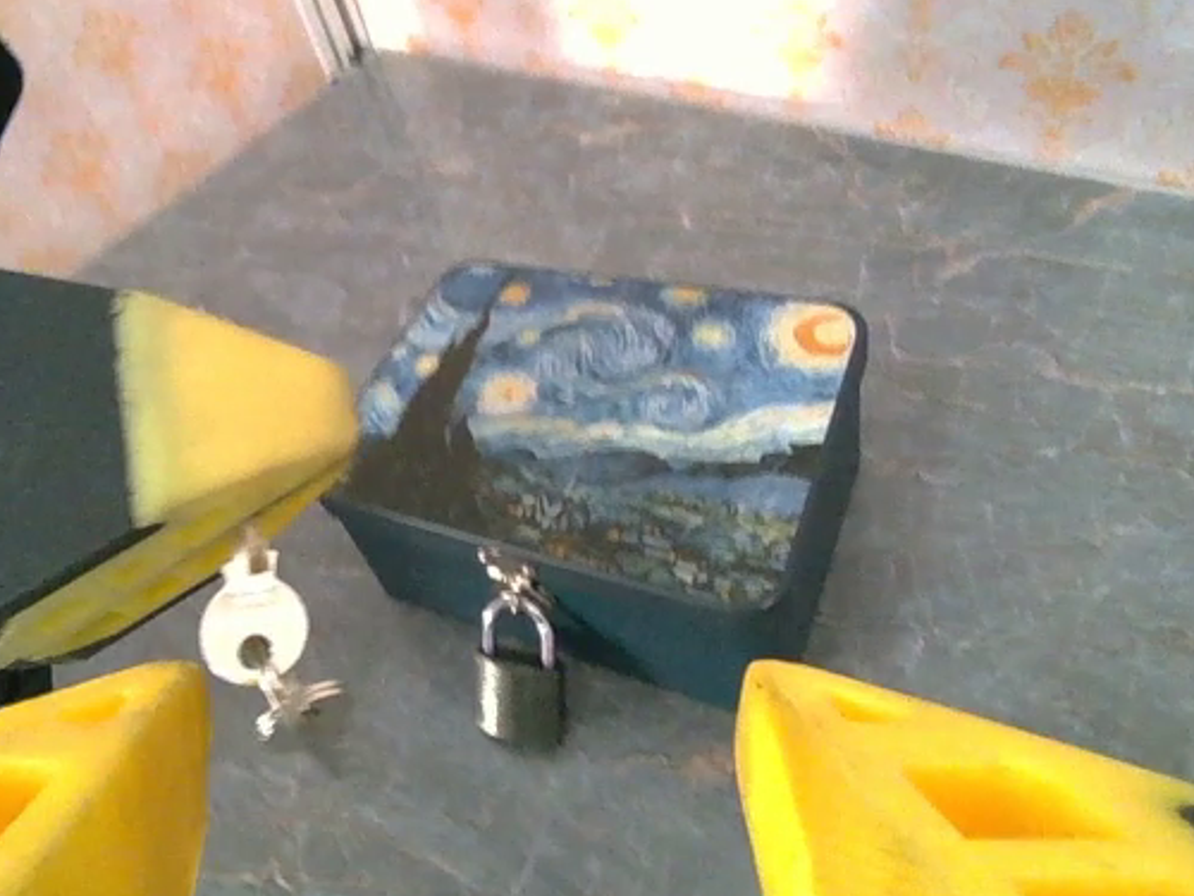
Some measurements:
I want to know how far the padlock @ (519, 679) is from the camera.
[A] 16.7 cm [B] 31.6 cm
[B]
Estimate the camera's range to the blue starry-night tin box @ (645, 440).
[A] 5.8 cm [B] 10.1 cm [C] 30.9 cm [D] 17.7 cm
[C]
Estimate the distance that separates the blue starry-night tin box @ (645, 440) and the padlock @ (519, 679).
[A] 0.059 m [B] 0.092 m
[B]
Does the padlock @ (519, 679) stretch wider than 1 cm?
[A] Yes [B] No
[A]
